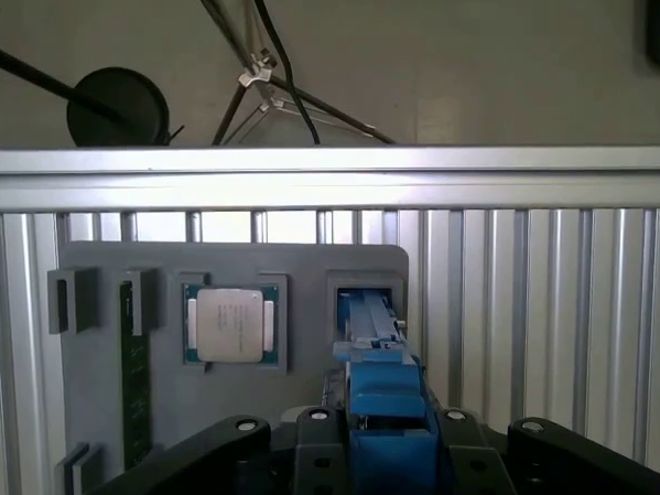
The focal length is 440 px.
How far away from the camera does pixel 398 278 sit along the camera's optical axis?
0.806 ft

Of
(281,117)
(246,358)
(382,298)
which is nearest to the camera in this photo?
(382,298)

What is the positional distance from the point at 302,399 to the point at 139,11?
110.7 cm

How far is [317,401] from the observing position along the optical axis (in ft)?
0.843

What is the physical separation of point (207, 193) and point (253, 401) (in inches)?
5.00

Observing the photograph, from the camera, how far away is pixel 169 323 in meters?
0.256

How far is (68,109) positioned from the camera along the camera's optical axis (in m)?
0.997

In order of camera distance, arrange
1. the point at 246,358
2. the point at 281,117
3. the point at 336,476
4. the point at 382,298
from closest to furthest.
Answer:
1. the point at 336,476
2. the point at 382,298
3. the point at 246,358
4. the point at 281,117

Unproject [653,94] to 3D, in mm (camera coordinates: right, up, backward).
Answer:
(813, 385, -1073)

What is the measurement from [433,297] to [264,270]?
0.103 meters

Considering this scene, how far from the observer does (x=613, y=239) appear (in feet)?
0.874

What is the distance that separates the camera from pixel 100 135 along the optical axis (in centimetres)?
99.7

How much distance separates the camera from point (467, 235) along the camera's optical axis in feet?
0.871

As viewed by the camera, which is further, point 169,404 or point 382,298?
point 169,404

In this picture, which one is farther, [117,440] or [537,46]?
[537,46]

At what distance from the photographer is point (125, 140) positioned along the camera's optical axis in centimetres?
99.7

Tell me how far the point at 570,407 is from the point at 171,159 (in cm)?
28.9

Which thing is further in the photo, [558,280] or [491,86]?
[491,86]

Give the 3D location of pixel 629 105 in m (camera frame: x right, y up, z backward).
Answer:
(0.752, 0.357, -1.074)

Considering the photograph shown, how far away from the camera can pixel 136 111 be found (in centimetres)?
99.7

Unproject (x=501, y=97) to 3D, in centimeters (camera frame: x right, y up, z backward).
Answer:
(42.5, 37.1, -107.0)

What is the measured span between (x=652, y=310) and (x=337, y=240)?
20.3 cm

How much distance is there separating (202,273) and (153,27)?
3.328ft
